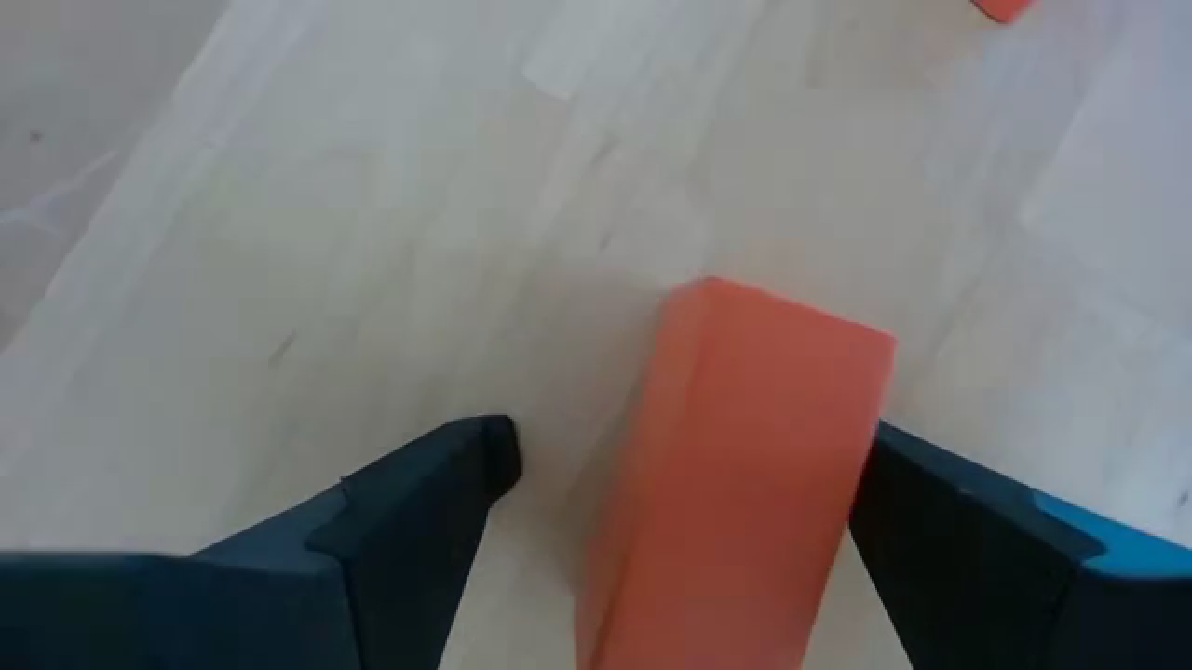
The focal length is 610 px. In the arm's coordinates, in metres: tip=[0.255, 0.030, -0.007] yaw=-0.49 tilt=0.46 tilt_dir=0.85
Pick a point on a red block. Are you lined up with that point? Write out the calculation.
Red block: pixel (745, 468)
Where the gripper would land: (656, 446)
Offset right in the image ≈ 0.009 m
Offset up in the image ≈ -0.002 m
Image right, in the arm's axes = (cos(yaw), sin(yaw)) = (cos(-0.49), sin(-0.49)) = (0.882, -0.471)
Image up, in the arm's axes = (-sin(yaw), cos(yaw)) = (0.471, 0.882)
Move = offset right × image right + offset up × image up = 0.009 × (0.882, -0.471) + (-0.002) × (0.471, 0.882) = (0.007, -0.006) m
New position = tip + move = (0.255, 0.030) + (0.007, -0.006) = (0.262, 0.024) m
Length of the move = √(0.007² + (-0.006)²) = 0.009 m
Lined up (within 0.02 m)? 0.009 < 0.02, so yes
